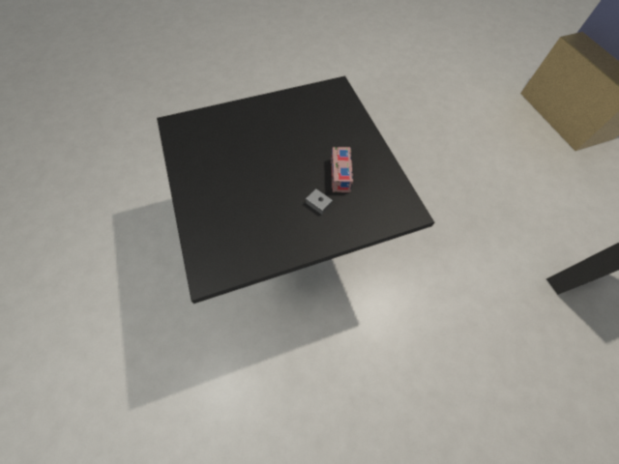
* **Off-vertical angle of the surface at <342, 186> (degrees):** 1 deg
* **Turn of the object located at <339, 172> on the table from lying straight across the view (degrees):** 90 deg
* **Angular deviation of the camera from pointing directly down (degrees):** 28 deg
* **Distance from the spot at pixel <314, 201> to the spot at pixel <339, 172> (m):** 0.123 m
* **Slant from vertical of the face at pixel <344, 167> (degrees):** 90 deg
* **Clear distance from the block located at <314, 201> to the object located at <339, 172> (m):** 0.041 m
